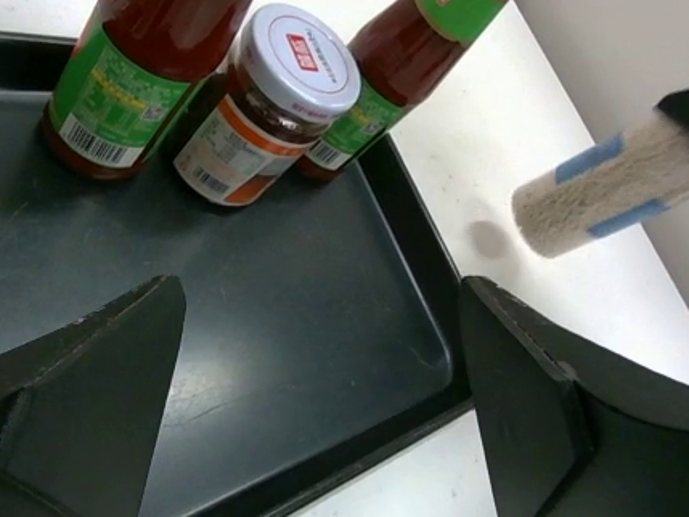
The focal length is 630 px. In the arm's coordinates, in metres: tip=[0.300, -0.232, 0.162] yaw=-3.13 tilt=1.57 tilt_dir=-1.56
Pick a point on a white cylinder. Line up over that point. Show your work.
White cylinder: pixel (623, 193)
Spot straight below the gripper: (100, 457)
Offset right in the picture ≈ 0.240 m
Offset up in the picture ≈ 0.174 m
Picture right, in the arm's axes = (cos(yaw), sin(yaw)) = (cos(-3.13), sin(-3.13)) = (-1.000, -0.012)
Picture up, in the arm's axes = (-sin(yaw), cos(yaw)) = (0.012, -1.000)
Move = offset right × picture right + offset up × picture up = 0.240 × (-1.000, -0.012) + 0.174 × (0.012, -1.000) = (-0.238, -0.177) m
Target = tip + move = (0.300, -0.232) + (-0.238, -0.177) = (0.062, -0.409) m
Distance to move = √((-0.238)² + (-0.177)²) = 0.297 m
Lined up before the move (within 0.02 m)? 0.297 ≥ 0.02, so no
